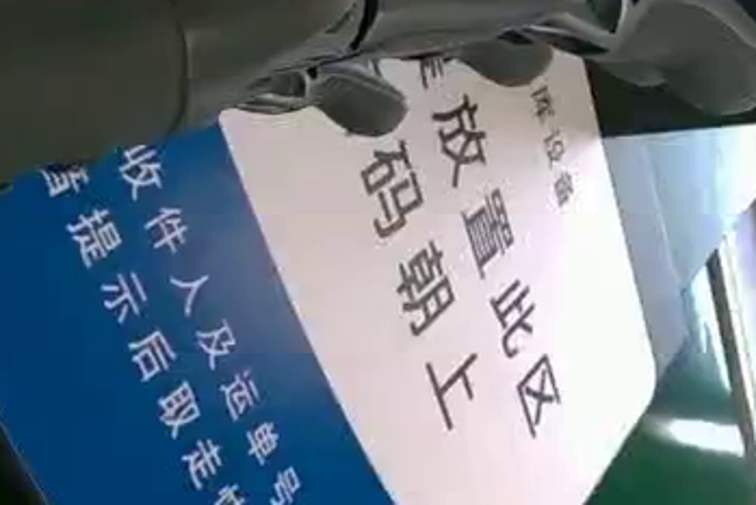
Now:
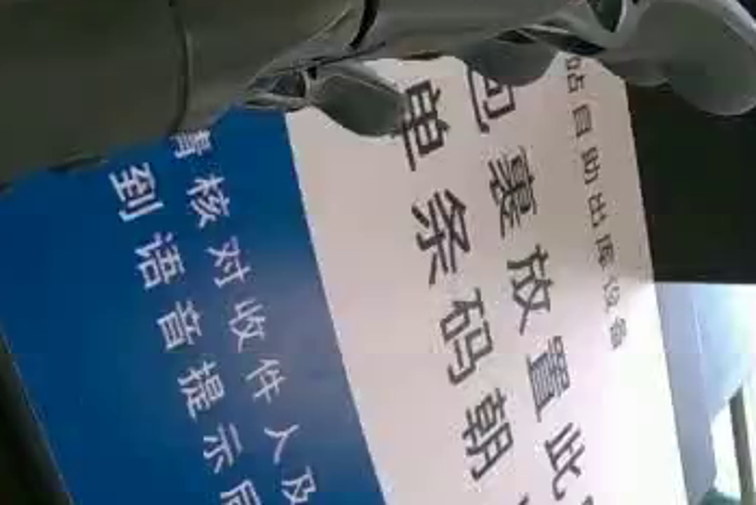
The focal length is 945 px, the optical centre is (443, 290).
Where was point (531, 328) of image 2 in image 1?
[465, 182]
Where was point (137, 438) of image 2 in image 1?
[27, 288]
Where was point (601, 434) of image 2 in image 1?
[552, 292]
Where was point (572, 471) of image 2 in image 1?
[524, 329]
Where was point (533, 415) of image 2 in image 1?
[475, 271]
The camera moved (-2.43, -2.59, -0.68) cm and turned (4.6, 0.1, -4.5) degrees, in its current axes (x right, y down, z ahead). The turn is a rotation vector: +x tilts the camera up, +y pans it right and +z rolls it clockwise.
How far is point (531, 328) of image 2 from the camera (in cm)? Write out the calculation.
Same point in image 1: (465, 182)
Lens distortion: small
With the camera's turn undone = (465, 182) rotated by (-4.6, -0.1, 4.5) degrees = (469, 260)
Shift in y = 260 - 328 = -68 px
Pixels from centre = 260 - 290 = -30 px
Depth = (focal length * move down - pixels from centre * move ahead) / shift = (945 * (-2.59) - (-30) * (-0.68)) / (-68) = (-2447.55 - 20.4) / (-68) = -2467.95 / (-68) = 36.3 cm
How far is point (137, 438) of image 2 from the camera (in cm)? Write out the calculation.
Same point in image 1: (27, 288)
Lens distortion: small
With the camera's turn undone = (27, 288) rotated by (-4.6, -0.1, 4.5) degrees = (23, 331)
Shift in x = 23 - 137 = -114 px
Pixels from centre = 23 - 443 = -420 px
Depth = (focal length * move right - pixels from centre * move ahead) / shift = (945 * (-2.43) - (-420) * (-0.68)) / (-114) = (-2296.35 - 285.6) / (-114) = -2581.95 / (-114) = 22.6 cm
